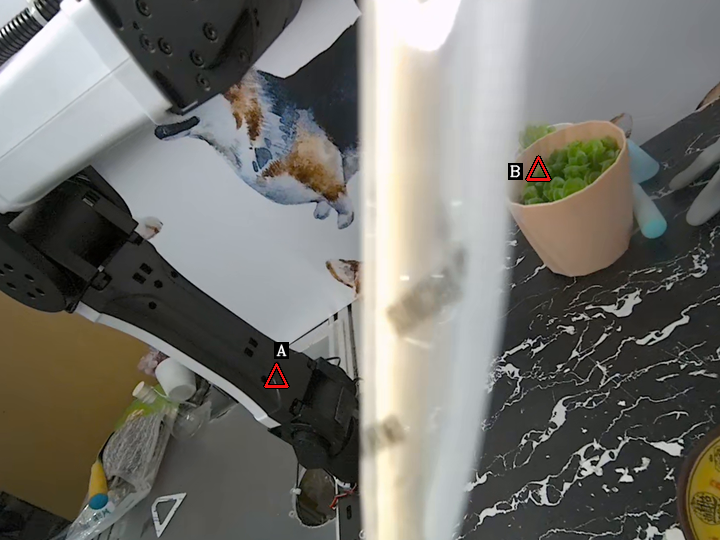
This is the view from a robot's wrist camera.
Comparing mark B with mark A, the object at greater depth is mark B.
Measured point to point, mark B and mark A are three hundred seventy-one millimetres apart.
